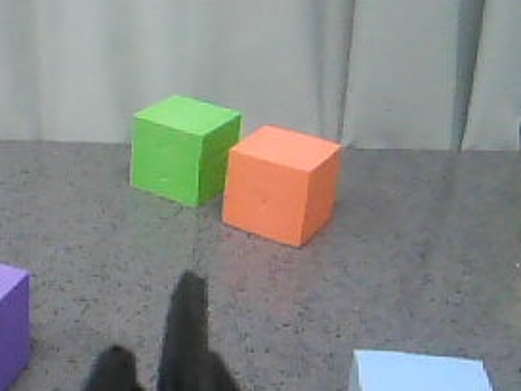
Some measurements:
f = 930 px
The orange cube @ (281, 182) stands 6.1 cm high.
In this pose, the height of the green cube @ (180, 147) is 6.0 cm.
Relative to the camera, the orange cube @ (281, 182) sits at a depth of 63.9 cm.
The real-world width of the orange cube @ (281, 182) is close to 7.9 cm.
